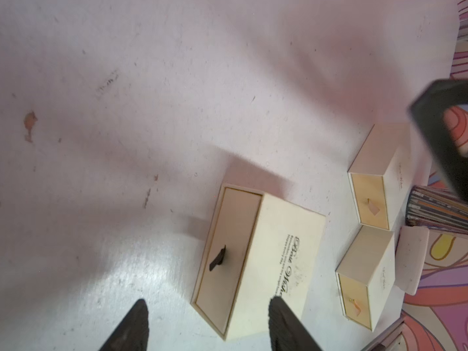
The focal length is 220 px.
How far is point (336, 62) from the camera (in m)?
0.213
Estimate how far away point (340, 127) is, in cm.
23.7
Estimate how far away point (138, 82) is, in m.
0.106
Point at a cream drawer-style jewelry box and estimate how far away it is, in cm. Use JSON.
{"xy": [262, 243], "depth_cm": 12.6}
